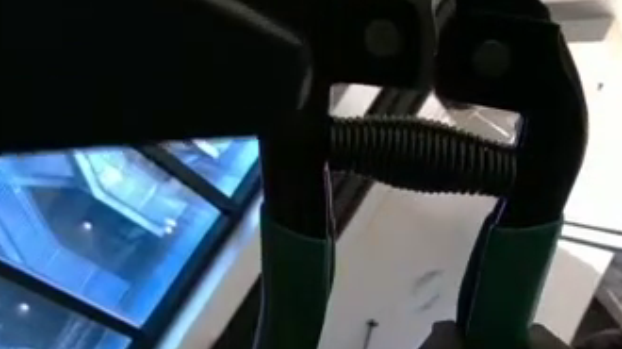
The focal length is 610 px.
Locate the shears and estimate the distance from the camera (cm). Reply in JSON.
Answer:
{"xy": [517, 285], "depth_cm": 9.2}

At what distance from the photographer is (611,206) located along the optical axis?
9.490ft

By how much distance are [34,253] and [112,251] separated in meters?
0.350

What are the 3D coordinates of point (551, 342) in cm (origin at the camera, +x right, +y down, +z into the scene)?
(3.7, 2.6, 8.8)

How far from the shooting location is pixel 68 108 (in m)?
0.085

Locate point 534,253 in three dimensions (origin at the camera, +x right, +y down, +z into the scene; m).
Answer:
(0.035, 0.012, 0.091)

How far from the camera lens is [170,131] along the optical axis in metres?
0.087

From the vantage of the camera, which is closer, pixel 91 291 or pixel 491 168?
pixel 491 168

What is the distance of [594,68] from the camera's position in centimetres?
242.7

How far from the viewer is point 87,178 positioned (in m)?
3.398

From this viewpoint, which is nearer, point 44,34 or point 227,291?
point 44,34

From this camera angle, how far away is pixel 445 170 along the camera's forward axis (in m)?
0.095

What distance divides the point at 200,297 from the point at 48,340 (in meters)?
0.762

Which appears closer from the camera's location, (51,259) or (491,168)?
(491,168)

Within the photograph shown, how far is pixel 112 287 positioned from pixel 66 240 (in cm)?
32.9

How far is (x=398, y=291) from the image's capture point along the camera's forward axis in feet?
11.366

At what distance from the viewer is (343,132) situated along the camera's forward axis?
0.095m

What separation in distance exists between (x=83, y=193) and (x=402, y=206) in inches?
65.09
